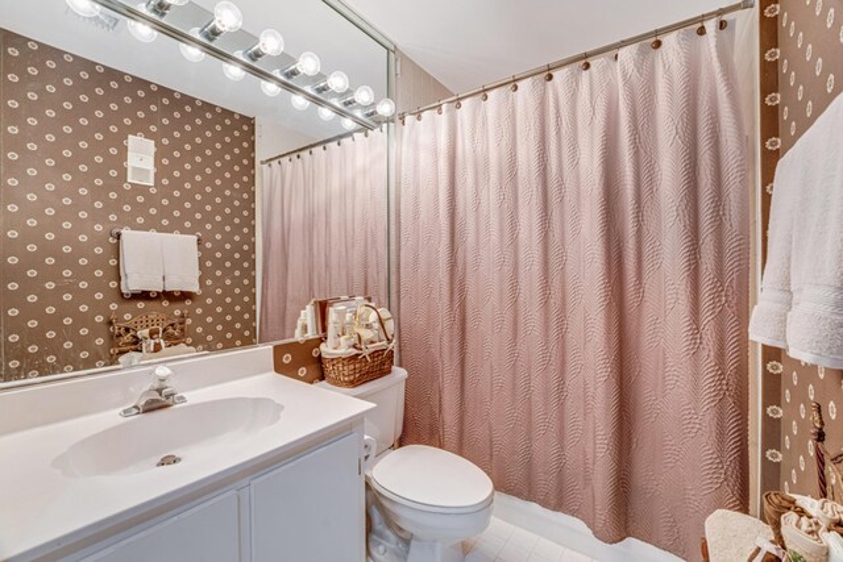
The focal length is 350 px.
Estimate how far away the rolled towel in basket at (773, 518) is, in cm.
64.0
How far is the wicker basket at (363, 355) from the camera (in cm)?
139.9
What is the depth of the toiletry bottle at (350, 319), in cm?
150.2
